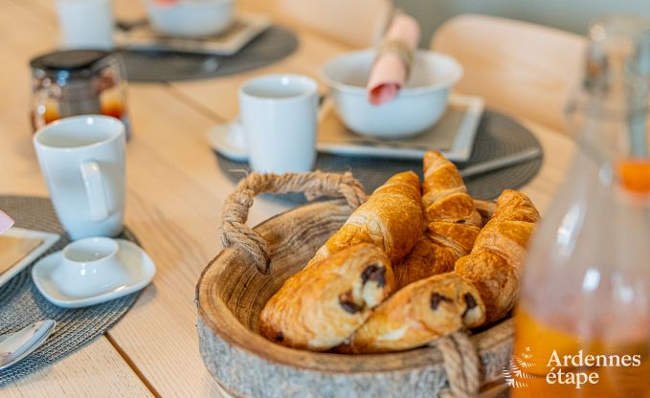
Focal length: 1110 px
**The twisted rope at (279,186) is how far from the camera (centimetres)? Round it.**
92 centimetres

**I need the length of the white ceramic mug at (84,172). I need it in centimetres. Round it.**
11 centimetres

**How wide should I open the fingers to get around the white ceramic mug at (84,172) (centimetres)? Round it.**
7 centimetres

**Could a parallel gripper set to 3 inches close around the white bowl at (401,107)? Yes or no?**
No

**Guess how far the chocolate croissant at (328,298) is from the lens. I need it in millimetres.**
776 millimetres

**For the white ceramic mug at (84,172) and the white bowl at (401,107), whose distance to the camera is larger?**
The white bowl

